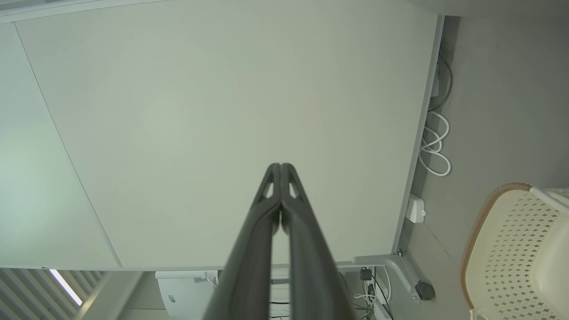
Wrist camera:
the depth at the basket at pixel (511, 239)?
Approx. 38.3 cm.
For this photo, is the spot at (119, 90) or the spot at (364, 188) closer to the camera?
The spot at (119, 90).
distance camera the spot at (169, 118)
Approx. 64.3 cm.
